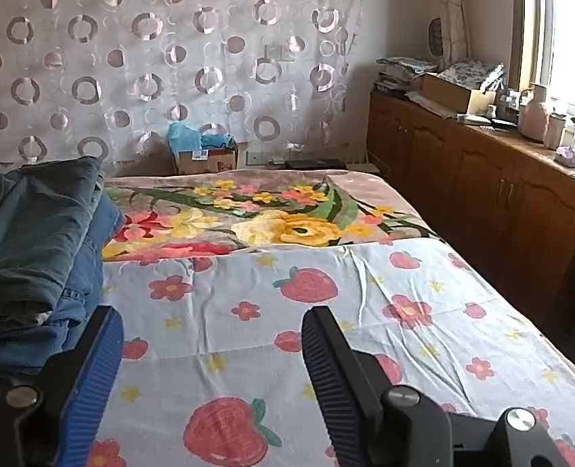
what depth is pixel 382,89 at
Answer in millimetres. 2250mm.
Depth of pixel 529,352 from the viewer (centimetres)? 43.8cm.
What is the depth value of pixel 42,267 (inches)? 12.2in.
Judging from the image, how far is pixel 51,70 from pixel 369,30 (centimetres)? 173.3cm.
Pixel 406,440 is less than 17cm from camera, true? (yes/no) Yes.
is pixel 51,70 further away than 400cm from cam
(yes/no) No.
